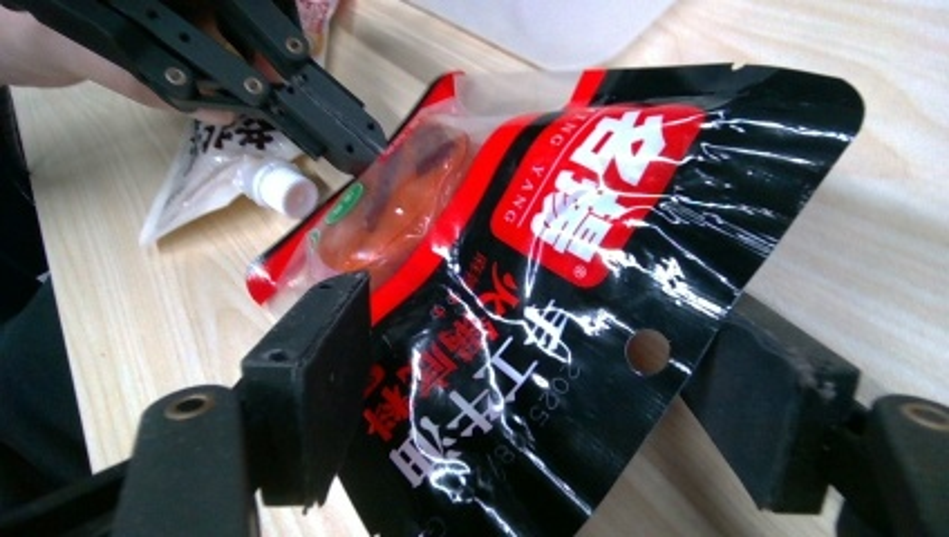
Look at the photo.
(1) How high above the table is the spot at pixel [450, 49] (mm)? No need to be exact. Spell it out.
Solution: Zero millimetres.
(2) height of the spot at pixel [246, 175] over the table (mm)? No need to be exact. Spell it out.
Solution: Seventeen millimetres.
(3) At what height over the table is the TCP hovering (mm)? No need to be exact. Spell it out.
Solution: Thirty millimetres.
